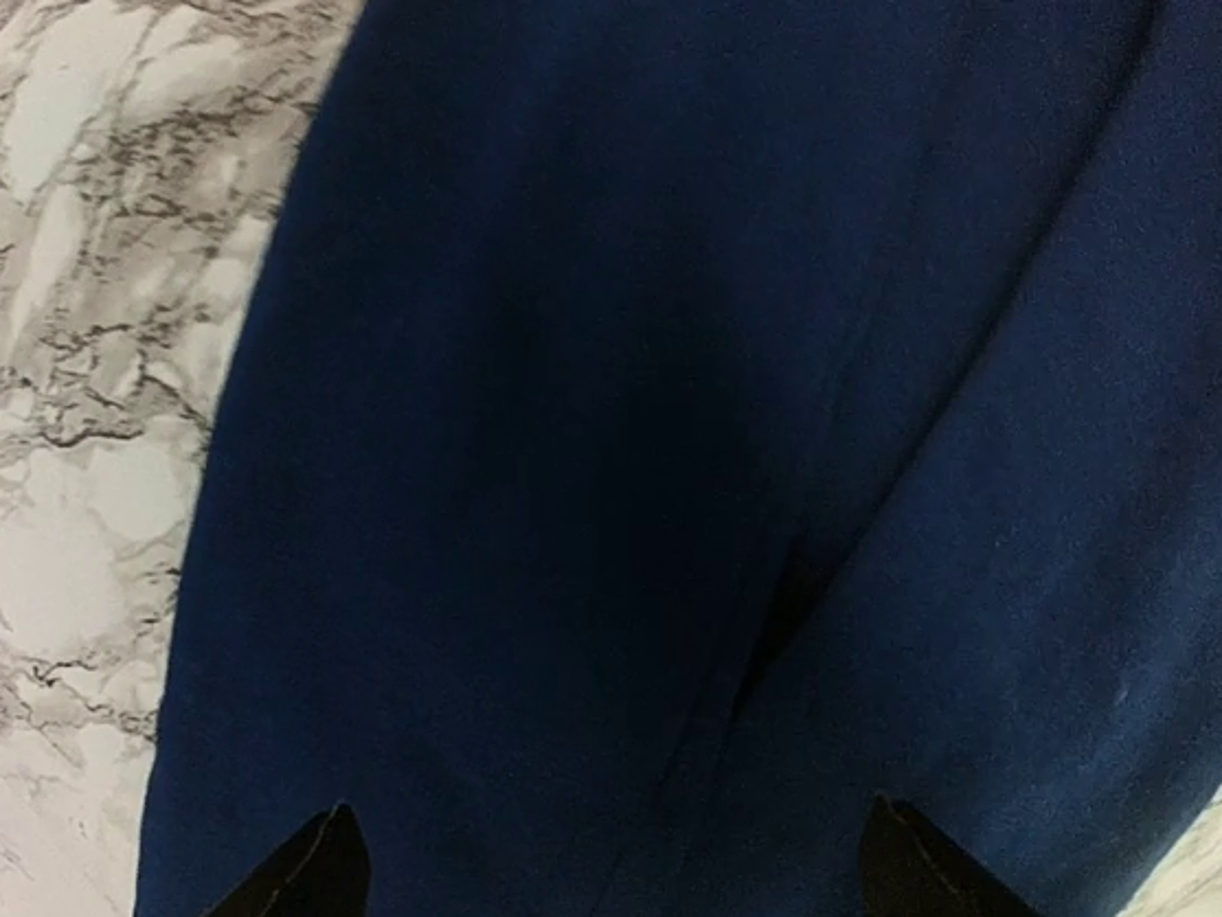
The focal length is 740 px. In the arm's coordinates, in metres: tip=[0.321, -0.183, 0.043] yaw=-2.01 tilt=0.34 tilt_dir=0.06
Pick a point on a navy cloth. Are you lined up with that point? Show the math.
Navy cloth: pixel (755, 422)
Spot straight below the gripper: (644, 744)
Error right in the picture ≈ 0.017 m
Error up in the picture ≈ 0.057 m
Picture right, in the arm's axes = (cos(yaw), sin(yaw)) = (cos(-2.01), sin(-2.01)) = (-0.425, -0.905)
Picture up, in the arm's axes = (-sin(yaw), cos(yaw)) = (0.905, -0.425)
Move = error right × picture right + error up × picture up = 0.017 × (-0.425, -0.905) + 0.057 × (0.905, -0.425) = (0.044, -0.040) m
Goal = tip + move = (0.321, -0.183) + (0.044, -0.040) = (0.365, -0.223) m
Length of the move = √(0.044² + (-0.040)²) = 0.059 m
Lined up (within 0.02 m)? 0.059 ≥ 0.02, so no
